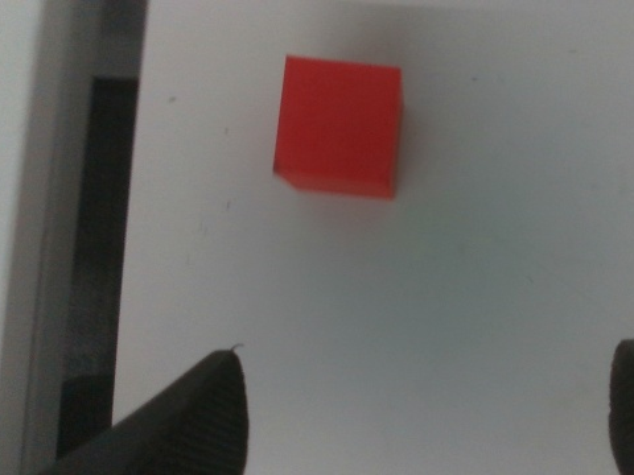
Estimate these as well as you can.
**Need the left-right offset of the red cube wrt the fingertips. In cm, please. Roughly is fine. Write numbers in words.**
left: three centimetres

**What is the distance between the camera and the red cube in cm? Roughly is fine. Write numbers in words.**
twenty-six centimetres

